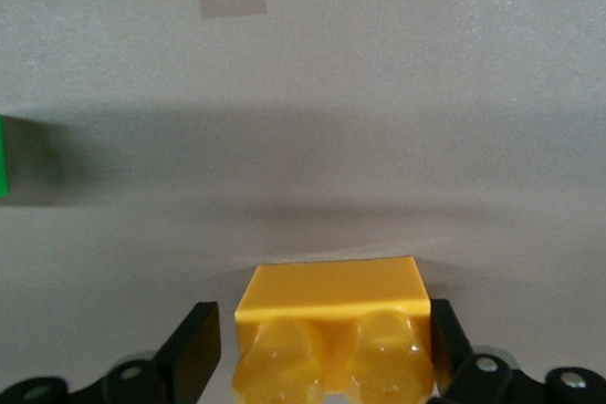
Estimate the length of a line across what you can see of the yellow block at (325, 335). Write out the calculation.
Physical span ≈ 6.0 cm
Edges: (238, 335), (428, 335)
Apparent span = 428 - 238 = 190 px
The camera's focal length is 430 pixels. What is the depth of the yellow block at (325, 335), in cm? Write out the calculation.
Distance = focal length × physical span / apparent span = 430 × 6.0 / 190 = 13.6 cm
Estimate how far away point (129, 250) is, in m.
0.17
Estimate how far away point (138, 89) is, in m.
0.16
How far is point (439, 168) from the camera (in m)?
0.16
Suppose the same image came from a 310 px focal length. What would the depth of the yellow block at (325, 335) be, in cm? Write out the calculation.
Distance = focal length × physical span / apparent span = 310 × 6.0 / 190 = 9.8 cm
